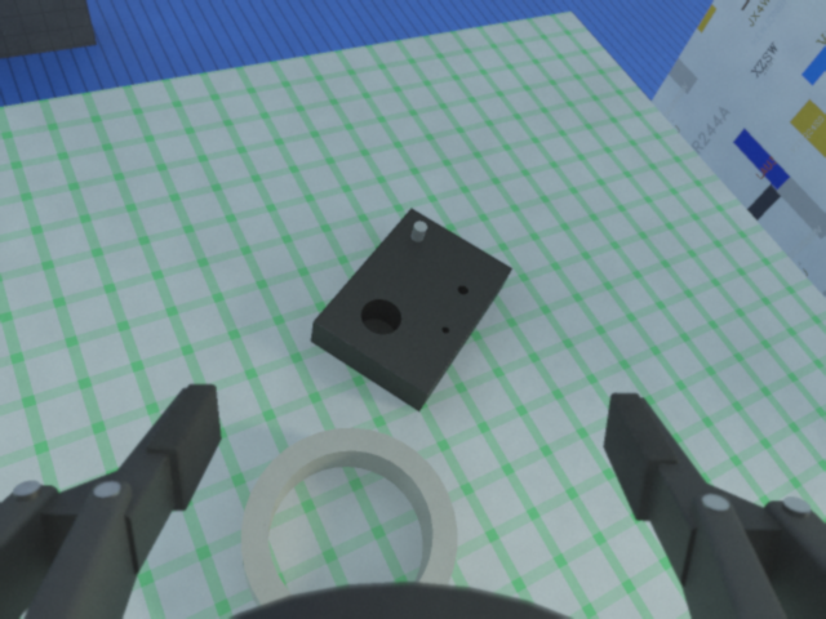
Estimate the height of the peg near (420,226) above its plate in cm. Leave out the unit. 1.0
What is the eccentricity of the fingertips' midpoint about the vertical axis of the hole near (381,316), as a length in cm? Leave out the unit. 13.0
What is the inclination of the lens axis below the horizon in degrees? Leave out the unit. 56
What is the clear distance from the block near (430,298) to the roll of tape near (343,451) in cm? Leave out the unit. 3.1
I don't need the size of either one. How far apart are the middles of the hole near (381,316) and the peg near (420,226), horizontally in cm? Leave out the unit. 6.3
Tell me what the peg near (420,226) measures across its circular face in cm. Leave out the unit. 0.8
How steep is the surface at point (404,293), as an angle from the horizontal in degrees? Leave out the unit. 0
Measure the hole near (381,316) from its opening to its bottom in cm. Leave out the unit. 2.2
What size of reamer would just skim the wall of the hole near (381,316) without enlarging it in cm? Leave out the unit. 2.3
